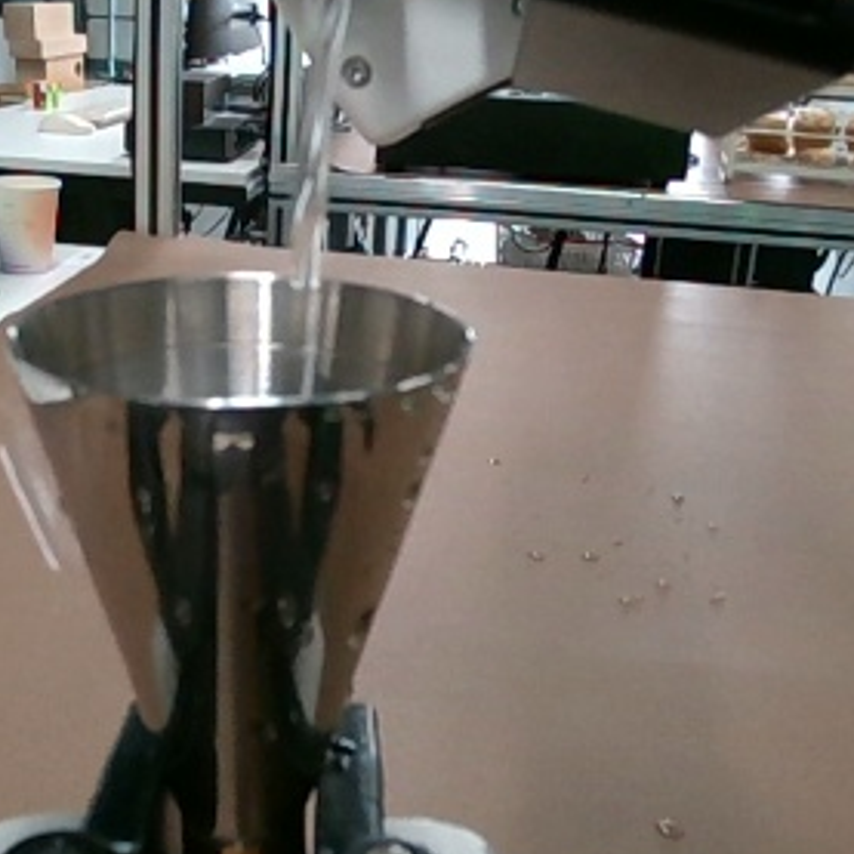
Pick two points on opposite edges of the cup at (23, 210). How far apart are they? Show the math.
Physical span ≈ 9.0 cm
Edges: (23, 177), (23, 269)
Span in the image = 269 - 177 = 92 px
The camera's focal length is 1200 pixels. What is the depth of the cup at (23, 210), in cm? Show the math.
Depth = focal length * physical span / span in the image = 1200 * 9.0 / 92 = 117.4 cm
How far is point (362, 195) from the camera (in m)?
1.83
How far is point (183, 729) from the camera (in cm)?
13.1
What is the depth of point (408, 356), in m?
0.14
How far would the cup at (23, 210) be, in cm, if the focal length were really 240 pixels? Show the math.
Depth = focal length * physical span / span in the image = 240 * 9.0 / 92 = 23.5 cm
